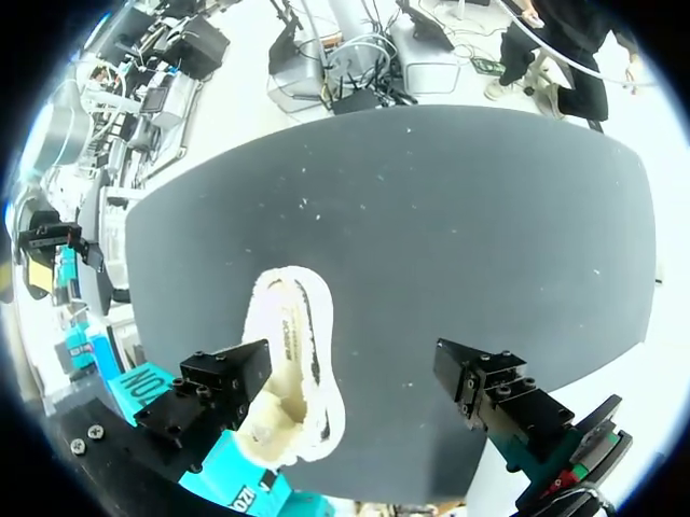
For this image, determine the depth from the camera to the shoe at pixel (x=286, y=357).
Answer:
0.238 meters
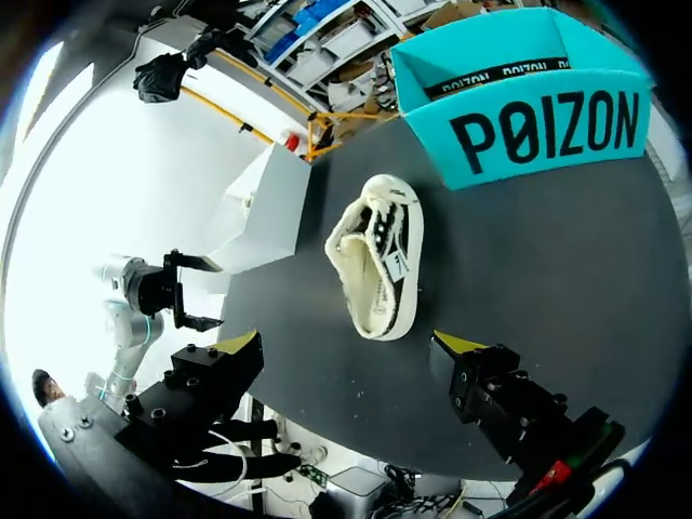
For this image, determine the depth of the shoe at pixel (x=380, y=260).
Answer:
0.264 meters
